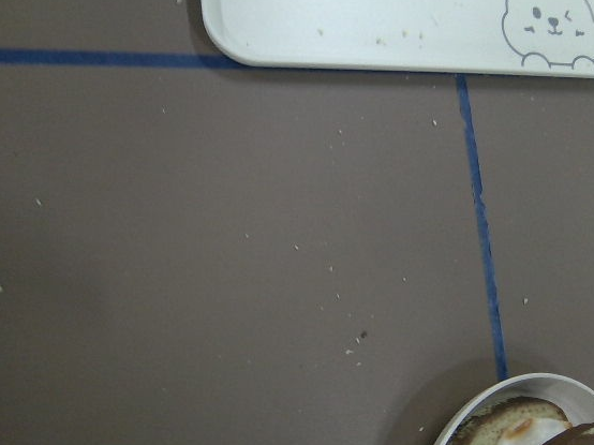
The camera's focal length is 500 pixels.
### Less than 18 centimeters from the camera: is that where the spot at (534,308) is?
No.

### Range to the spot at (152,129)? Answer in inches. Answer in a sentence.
The spot at (152,129) is at a depth of 12.6 inches.

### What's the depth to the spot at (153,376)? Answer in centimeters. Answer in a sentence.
Looking through the camera, the spot at (153,376) is about 29.8 centimeters away.

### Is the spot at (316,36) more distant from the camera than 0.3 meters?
Yes.

